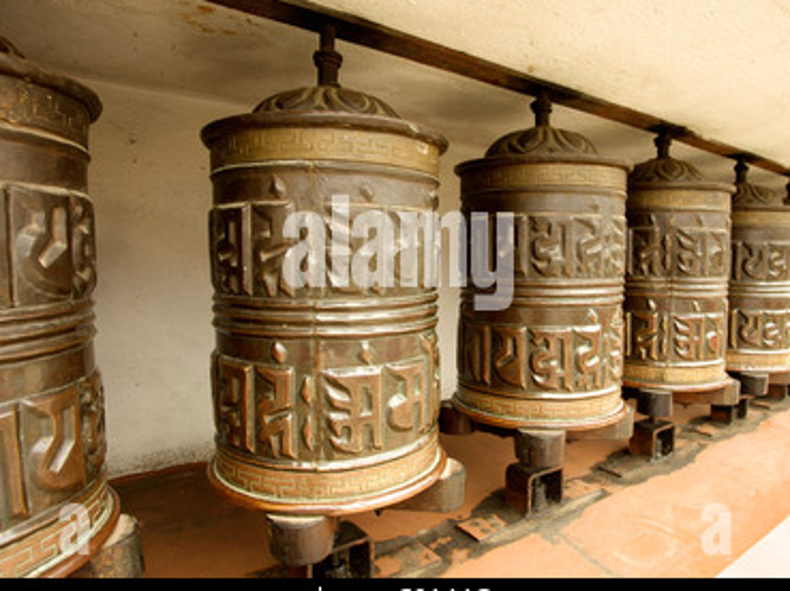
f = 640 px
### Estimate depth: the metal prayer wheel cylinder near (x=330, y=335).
Close to 56.3 centimetres.

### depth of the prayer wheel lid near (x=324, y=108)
57.7 centimetres or so.

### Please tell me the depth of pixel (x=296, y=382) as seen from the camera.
It's roughly 56.4 centimetres from the lens.

